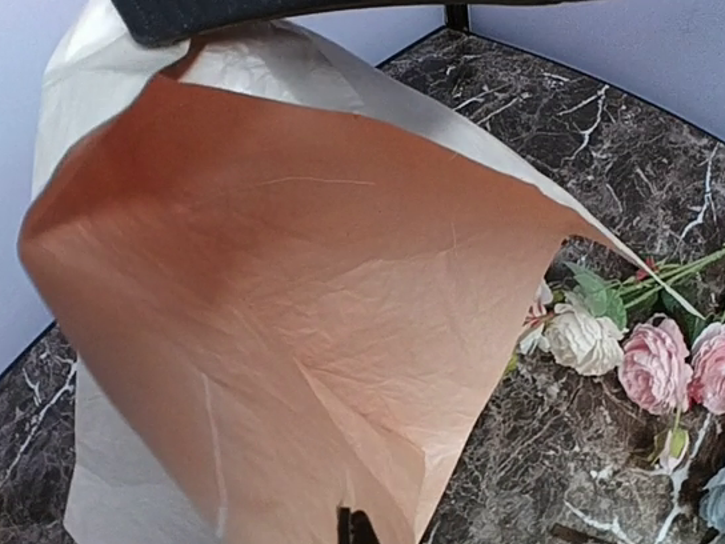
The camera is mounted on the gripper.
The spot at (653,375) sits 11 in from the camera.
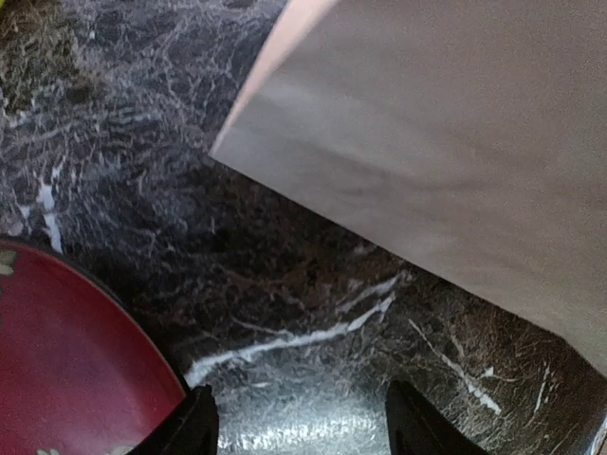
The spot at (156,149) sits 5 in from the camera.
